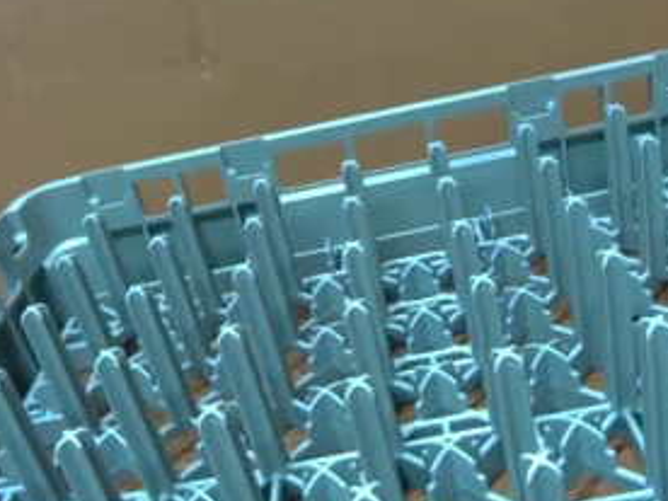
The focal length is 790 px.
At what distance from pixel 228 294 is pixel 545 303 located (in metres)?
0.208

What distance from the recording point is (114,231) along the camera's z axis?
0.522m

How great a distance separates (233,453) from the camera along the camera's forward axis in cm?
28.6

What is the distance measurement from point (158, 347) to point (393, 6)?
1.007 feet

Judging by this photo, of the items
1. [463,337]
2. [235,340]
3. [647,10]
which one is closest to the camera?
[235,340]

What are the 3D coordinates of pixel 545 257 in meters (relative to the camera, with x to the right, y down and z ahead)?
(0.126, 0.004, 0.460)

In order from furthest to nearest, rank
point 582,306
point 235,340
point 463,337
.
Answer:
point 463,337 → point 582,306 → point 235,340

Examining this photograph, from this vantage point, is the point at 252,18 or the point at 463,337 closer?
the point at 463,337

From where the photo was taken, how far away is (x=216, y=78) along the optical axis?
0.594 metres

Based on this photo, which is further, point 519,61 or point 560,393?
point 519,61

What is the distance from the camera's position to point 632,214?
47.0 cm

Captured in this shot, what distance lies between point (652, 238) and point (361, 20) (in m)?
0.262

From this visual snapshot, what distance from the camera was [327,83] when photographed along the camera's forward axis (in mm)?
591

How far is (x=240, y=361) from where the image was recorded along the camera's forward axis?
0.337 m

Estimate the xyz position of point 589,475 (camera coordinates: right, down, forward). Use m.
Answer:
(0.105, 0.092, 0.319)

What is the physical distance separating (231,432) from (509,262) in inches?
9.25

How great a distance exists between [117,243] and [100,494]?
249 mm

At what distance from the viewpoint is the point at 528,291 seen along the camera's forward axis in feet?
1.326

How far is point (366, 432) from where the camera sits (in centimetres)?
34.4

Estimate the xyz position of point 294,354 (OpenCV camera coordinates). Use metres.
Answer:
(-0.022, 0.059, 0.453)

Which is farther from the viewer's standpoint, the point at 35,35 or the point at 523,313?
the point at 35,35

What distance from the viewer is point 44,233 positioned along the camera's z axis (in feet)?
1.680

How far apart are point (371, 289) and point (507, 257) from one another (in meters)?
0.084
